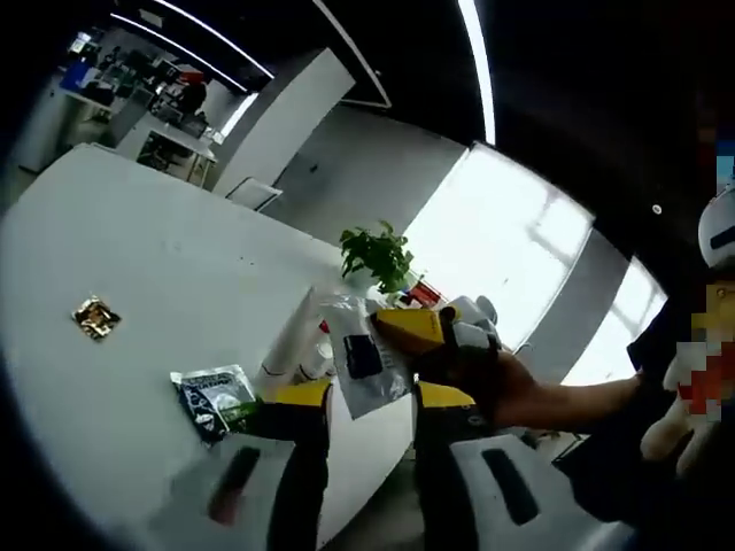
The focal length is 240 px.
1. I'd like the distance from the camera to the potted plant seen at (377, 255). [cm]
107.5 cm
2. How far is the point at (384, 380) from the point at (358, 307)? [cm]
4.7 cm
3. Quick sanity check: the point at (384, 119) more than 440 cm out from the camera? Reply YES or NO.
NO
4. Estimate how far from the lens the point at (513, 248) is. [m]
2.246 m
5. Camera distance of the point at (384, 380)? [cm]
13.2 cm
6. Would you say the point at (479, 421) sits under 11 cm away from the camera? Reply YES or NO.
YES
